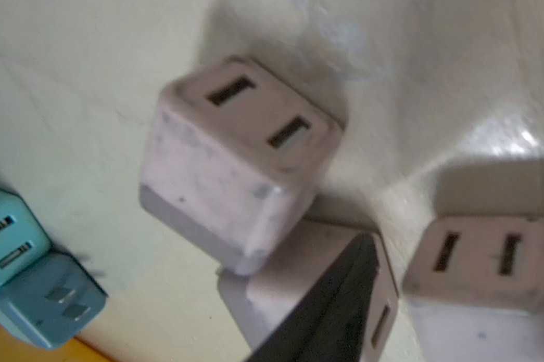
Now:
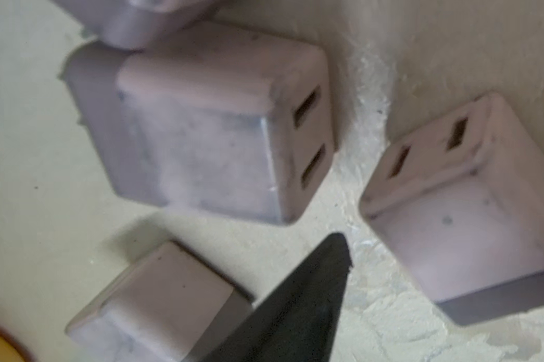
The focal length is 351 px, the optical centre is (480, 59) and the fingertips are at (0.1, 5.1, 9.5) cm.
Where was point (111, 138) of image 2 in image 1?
[247, 325]
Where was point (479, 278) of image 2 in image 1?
out of view
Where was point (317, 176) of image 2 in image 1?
[385, 331]
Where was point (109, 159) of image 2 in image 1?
[247, 337]
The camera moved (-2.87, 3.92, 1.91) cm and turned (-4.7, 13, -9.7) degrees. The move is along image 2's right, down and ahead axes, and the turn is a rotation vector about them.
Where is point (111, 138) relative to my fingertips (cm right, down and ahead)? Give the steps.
Same point in image 1: (247, 325)
Lens distortion: small, but non-square pixels can throw off triangulation
Depth by eye ≈ 7.8 cm
Right of the camera ≈ -8.3 cm
Down from the camera ≈ 1.6 cm
From the fingertips = (right, down, depth) − fingertips = (-8.3, 1.6, 7.8) − (0.1, 5.1, 9.5) = (-8.4, -3.5, -1.7) cm
Between the fingers? no
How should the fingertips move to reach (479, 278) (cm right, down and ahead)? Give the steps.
Same point in image 1: out of view, so can't triangulate
Depth by eye ≈ 8.3 cm
Right of the camera ≈ 0.0 cm
Down from the camera ≈ 4.9 cm
From the fingertips = (right, down, depth) − fingertips = (0.0, 4.9, 8.3) − (0.1, 5.1, 9.5) = (-0.1, -0.2, -1.2) cm
Between the fingers? yes
